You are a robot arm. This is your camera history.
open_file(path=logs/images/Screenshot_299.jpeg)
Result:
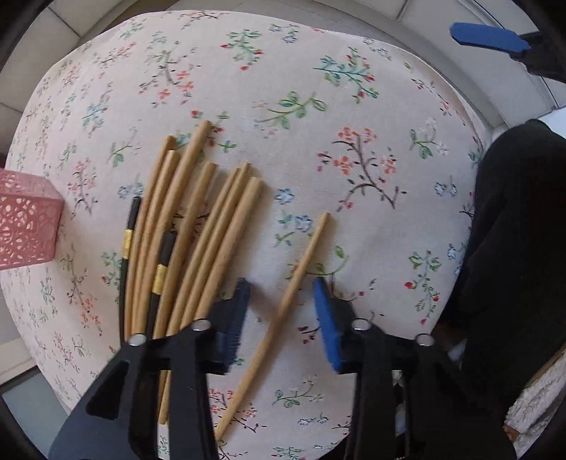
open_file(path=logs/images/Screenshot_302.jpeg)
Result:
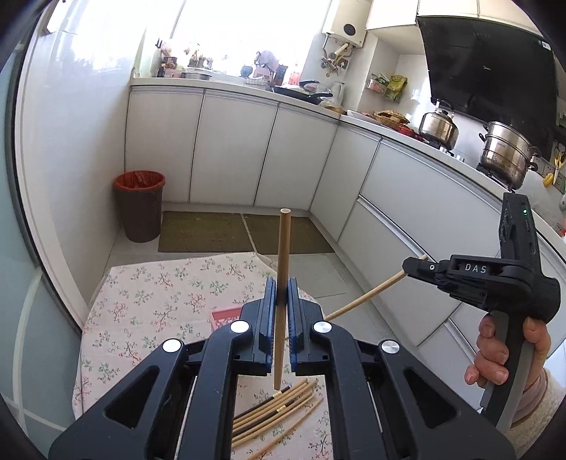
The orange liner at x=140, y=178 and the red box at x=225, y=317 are 937 mm apart.
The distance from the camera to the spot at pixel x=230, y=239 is 1163 mm.
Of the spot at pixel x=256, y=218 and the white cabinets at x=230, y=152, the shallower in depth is the white cabinets at x=230, y=152.
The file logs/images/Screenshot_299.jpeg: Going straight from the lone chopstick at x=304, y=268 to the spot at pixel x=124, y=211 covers 127 mm.
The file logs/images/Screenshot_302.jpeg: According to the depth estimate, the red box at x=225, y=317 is 386 mm from the camera.
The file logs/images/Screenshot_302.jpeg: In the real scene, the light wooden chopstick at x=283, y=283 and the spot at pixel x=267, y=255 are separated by 1023 mm, point to point.
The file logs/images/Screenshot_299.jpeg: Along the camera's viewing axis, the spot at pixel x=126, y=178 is 122 mm out.
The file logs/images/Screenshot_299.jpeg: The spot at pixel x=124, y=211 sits 122 mm from the camera.
